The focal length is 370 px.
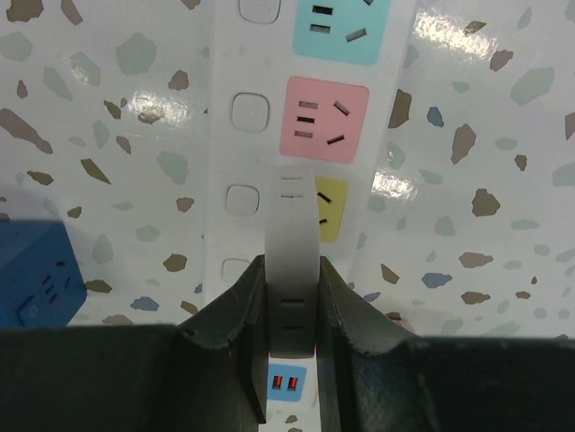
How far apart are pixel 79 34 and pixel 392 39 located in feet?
0.462

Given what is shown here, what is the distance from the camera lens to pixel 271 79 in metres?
0.149

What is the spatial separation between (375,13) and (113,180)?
15.6 centimetres

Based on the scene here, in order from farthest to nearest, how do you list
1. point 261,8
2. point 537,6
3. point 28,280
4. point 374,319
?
point 28,280 → point 537,6 → point 261,8 → point 374,319

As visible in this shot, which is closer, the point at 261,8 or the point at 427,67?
the point at 261,8

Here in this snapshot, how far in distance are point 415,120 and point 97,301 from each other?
0.742ft

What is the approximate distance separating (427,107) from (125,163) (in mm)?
160

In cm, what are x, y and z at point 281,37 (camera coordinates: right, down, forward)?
(-0.2, -6.9, 14.2)

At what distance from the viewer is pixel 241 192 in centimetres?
17.3

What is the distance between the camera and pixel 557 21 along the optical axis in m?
0.164

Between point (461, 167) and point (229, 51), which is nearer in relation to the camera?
point (229, 51)

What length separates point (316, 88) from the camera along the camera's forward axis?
0.150 meters

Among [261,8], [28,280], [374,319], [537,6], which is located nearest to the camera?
[374,319]

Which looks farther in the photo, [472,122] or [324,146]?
[472,122]

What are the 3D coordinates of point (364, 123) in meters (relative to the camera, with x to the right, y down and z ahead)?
(0.033, -0.039, 0.157)

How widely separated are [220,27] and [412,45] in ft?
0.292

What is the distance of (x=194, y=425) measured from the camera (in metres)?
0.034

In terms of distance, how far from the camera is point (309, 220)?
0.111 m

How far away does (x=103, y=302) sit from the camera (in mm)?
245

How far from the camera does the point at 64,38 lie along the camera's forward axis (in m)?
0.172

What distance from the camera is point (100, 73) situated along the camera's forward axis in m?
0.179

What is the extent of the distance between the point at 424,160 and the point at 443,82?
0.040m

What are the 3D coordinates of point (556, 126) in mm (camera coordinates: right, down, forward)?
(139, -46, 185)
